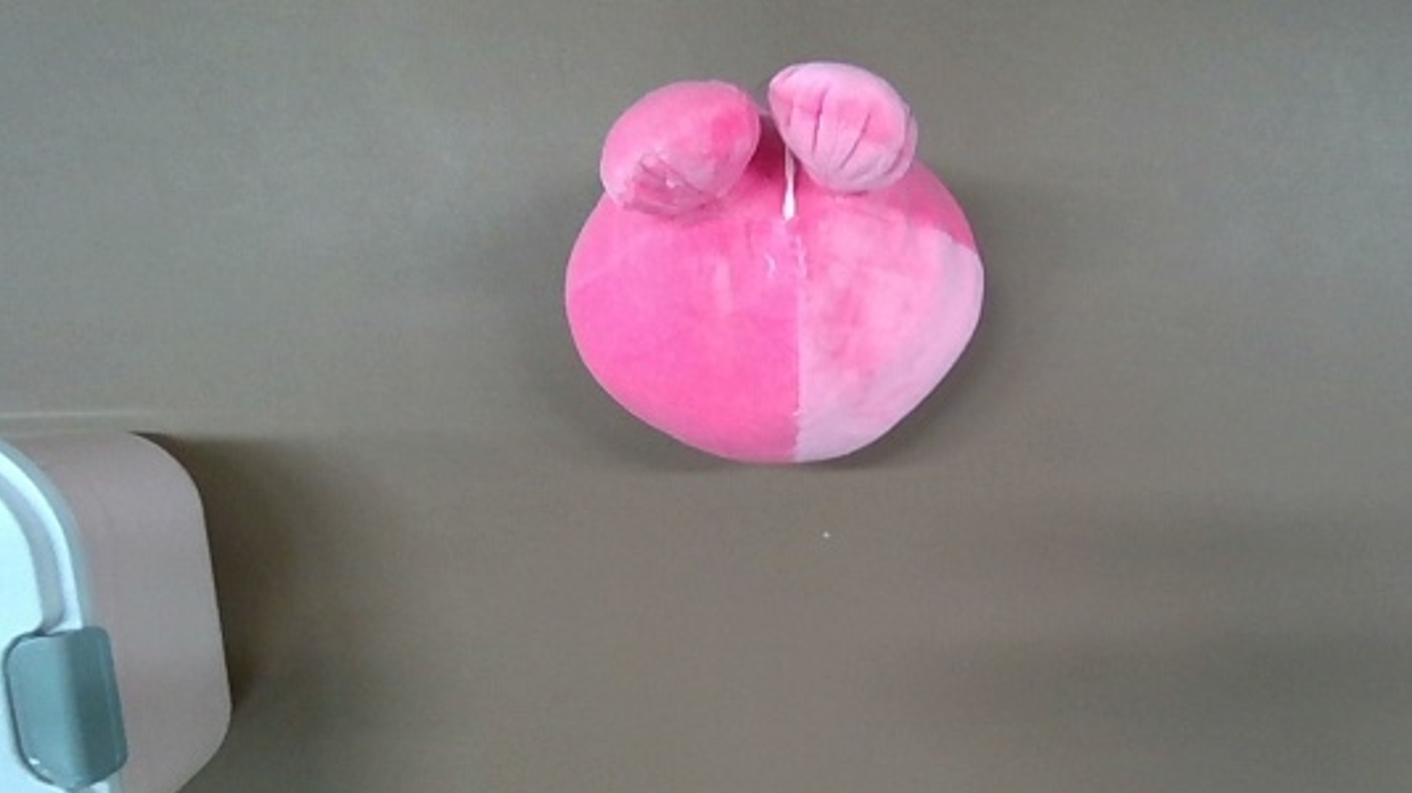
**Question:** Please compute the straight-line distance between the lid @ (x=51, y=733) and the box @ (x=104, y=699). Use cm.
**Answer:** 2.1 centimetres

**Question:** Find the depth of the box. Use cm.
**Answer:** 42.1 centimetres

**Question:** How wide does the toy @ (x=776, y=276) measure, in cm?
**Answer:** 17.3 centimetres

